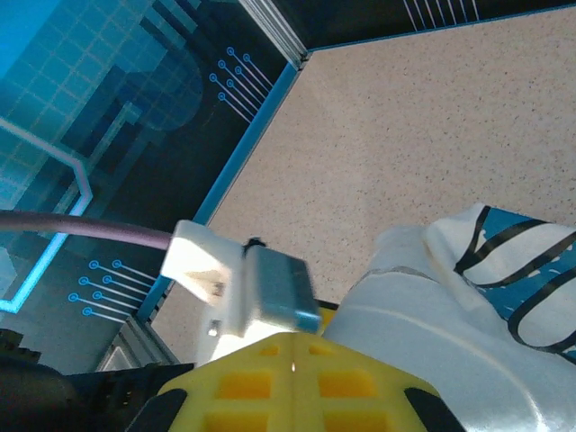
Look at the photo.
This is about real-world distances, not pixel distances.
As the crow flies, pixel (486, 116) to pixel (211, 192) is 57.2cm.
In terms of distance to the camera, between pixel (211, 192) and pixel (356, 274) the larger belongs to pixel (211, 192).
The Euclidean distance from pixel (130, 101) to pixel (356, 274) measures 53.5cm.
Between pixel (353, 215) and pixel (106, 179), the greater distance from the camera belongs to pixel (106, 179).
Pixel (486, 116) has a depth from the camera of 46.0cm.
